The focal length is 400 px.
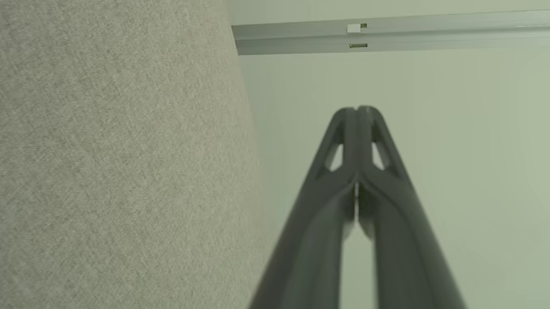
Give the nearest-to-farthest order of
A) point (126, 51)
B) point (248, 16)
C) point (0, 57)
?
point (0, 57)
point (126, 51)
point (248, 16)

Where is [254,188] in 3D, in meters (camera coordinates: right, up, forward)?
(-0.020, -0.037, 0.473)

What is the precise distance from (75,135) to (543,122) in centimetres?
79.4

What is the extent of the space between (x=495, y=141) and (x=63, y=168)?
0.776 metres

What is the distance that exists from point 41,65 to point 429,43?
621mm

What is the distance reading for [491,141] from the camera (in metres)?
0.754

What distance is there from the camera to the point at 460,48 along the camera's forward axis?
2.128 ft

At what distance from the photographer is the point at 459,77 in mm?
689

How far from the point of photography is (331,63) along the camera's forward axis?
2.434ft

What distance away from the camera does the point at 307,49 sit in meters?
0.735

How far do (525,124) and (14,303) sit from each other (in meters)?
0.806

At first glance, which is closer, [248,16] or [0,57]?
[0,57]

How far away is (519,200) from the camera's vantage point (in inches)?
32.64

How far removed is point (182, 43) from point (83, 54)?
10.1cm

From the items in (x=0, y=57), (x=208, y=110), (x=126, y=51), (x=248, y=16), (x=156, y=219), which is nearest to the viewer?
(x=0, y=57)

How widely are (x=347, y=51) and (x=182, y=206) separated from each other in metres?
0.507

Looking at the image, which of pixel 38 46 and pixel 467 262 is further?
pixel 467 262

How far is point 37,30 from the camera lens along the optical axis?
183mm

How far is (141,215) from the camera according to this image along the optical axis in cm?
26.2

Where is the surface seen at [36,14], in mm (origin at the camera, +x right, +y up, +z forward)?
(-103, 61, 181)

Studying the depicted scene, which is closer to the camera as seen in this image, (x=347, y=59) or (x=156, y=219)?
(x=156, y=219)

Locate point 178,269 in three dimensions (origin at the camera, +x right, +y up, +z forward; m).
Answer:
(-0.065, -0.079, 0.308)

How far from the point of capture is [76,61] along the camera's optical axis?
206 millimetres
